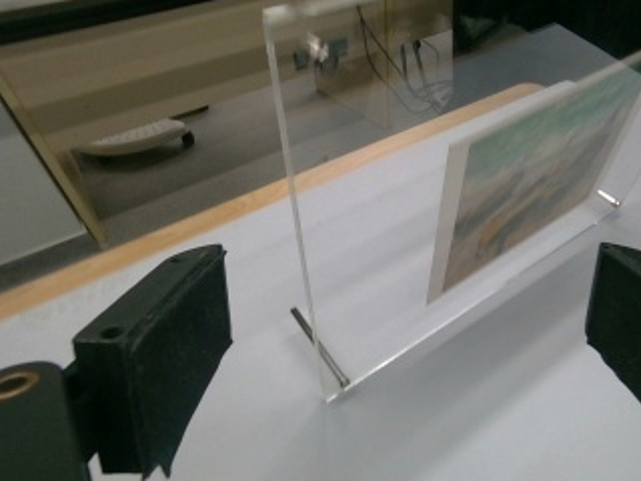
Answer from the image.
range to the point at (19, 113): 117.1 centimetres
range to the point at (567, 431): 25.0 centimetres
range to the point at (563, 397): 26.6 centimetres
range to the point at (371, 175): 20.9 centimetres
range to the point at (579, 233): 37.3 centimetres
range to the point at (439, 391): 28.4 centimetres
